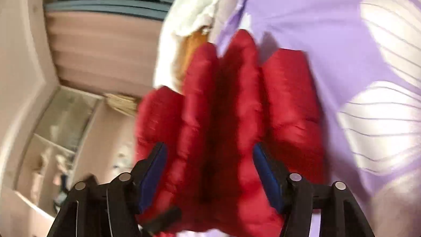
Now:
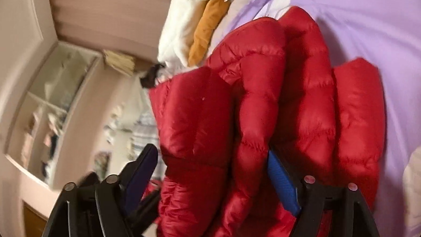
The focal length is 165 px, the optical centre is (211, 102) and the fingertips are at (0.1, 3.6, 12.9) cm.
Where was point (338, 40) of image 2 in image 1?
[277, 44]
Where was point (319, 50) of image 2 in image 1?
[250, 56]
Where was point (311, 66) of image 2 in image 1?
[245, 69]
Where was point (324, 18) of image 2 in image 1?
[269, 30]
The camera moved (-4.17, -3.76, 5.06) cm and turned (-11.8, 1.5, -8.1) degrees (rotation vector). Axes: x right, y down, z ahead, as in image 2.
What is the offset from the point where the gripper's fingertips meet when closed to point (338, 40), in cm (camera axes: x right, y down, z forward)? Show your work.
Match in image 1: (277, 44)
Lens distortion: too large to triangulate
Depth ≈ 13.8 cm
Right of the camera ≈ 14.7 cm
Down from the camera ≈ -7.2 cm
From the fingertips = (right, down, depth) - fingertips = (14.7, -7.2, 13.8) - (0.1, 3.6, 12.9) = (14.6, -10.8, 0.9) cm
Would closing now pinch that exact spot? no
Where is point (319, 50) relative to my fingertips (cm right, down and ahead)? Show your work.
Match in image 1: (250, 56)
Lens distortion: too large to triangulate
Depth ≈ 11.1 cm
Right of the camera ≈ 9.0 cm
Down from the camera ≈ -4.4 cm
From the fingertips = (right, down, depth) - fingertips = (9.0, -4.4, 11.1) - (0.1, 3.6, 12.9) = (8.9, -8.0, -1.8) cm
Would closing now pinch that exact spot? no
